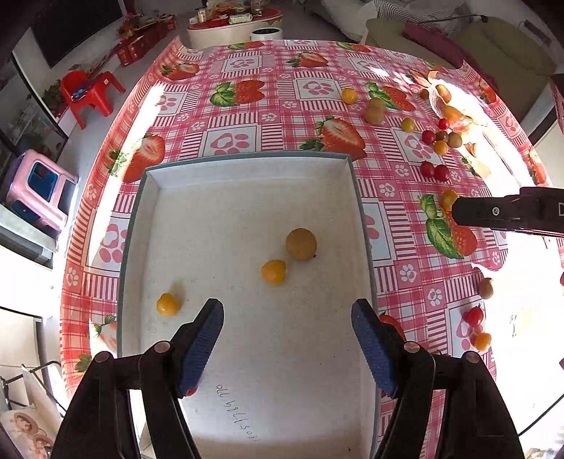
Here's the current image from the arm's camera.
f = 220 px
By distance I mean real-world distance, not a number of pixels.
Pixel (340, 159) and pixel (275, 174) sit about 67 mm from each other.
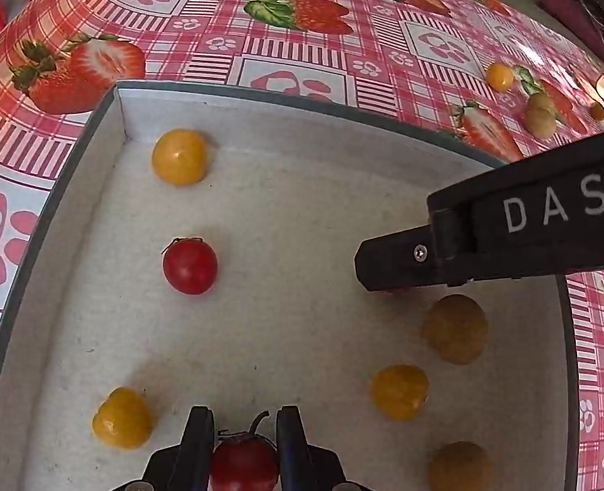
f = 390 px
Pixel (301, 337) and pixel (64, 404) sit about 91 mm from each other.
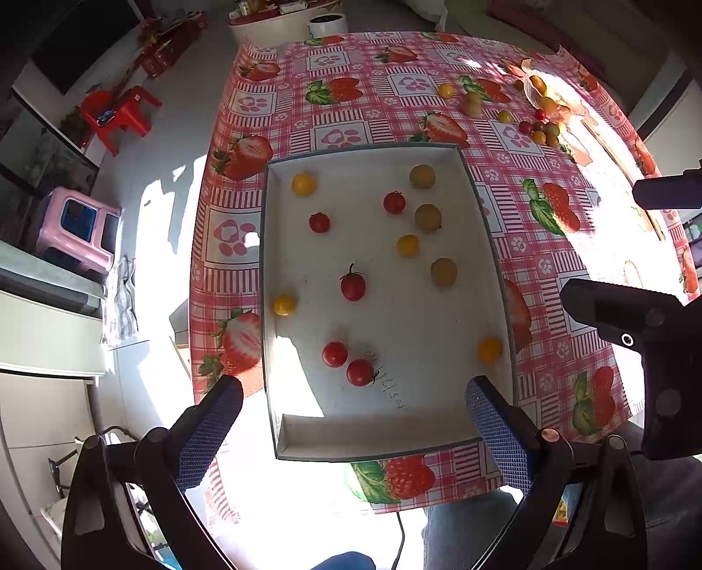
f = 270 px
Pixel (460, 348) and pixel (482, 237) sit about 106 mm from each other.
